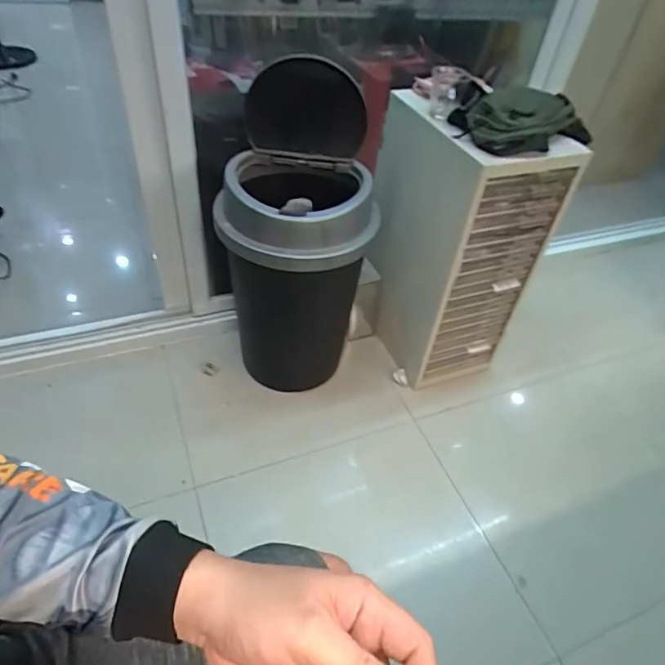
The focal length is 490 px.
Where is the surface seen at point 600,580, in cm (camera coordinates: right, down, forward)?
(61.3, 56.7, 111.6)

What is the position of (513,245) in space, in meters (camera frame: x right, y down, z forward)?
(0.441, -0.212, 1.190)

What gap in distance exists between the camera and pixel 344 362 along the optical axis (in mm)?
1560

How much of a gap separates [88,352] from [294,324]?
63.1 cm

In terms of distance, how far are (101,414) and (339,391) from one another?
2.166 feet

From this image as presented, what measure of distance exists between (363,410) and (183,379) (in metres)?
0.520

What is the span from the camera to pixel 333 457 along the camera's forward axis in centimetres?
123.5

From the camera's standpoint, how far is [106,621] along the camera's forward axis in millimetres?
308

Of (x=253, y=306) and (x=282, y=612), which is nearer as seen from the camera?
(x=282, y=612)

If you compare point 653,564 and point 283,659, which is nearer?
point 283,659

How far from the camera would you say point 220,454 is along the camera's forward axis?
48.80 inches

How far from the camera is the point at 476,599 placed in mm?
1028

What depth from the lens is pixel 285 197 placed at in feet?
4.216

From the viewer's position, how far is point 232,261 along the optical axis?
3.430 feet

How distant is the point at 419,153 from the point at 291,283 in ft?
1.703

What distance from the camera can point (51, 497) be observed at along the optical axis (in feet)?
1.148

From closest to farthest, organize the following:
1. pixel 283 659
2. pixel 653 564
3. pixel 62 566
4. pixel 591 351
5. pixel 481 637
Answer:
pixel 283 659 < pixel 62 566 < pixel 481 637 < pixel 653 564 < pixel 591 351

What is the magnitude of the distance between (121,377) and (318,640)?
1.244 metres

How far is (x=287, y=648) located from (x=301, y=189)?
1127mm

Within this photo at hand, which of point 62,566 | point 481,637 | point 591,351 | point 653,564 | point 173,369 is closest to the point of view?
point 62,566

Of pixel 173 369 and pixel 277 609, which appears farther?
pixel 173 369

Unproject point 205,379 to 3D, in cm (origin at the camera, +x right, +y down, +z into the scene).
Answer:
(-36.4, 13.5, 139.9)

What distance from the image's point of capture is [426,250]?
139.6 cm
